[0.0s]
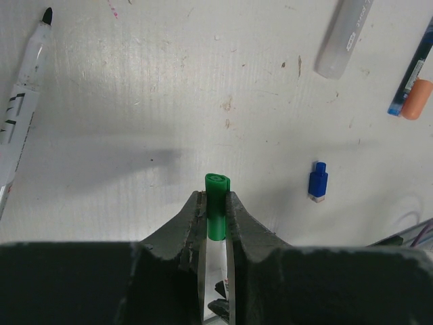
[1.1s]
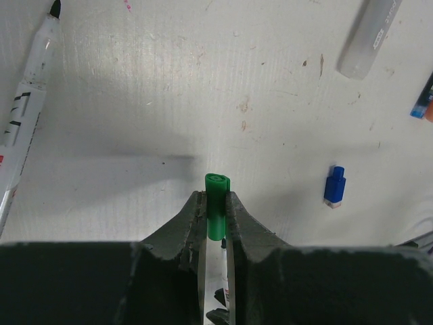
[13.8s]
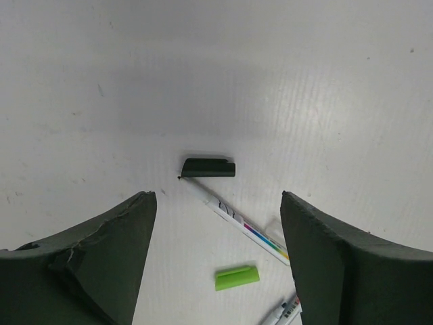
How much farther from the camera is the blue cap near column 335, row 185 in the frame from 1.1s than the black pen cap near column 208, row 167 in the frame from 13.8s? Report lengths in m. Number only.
0.034
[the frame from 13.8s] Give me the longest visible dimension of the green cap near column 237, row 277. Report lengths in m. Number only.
0.039
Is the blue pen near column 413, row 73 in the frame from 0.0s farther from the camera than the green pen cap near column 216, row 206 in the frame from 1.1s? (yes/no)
yes
